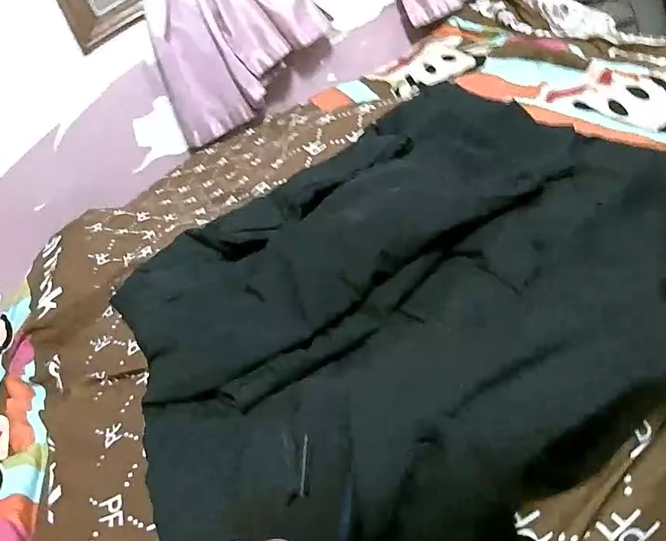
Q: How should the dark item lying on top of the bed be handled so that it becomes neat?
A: Grasp it gently by its edges and smooth out the creases before folding it.
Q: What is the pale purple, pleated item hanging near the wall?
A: A piece of draped fabric, possibly a curtain
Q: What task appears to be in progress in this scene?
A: Folding or arranging clothing
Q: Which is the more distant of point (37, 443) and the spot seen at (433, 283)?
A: Point (37, 443).
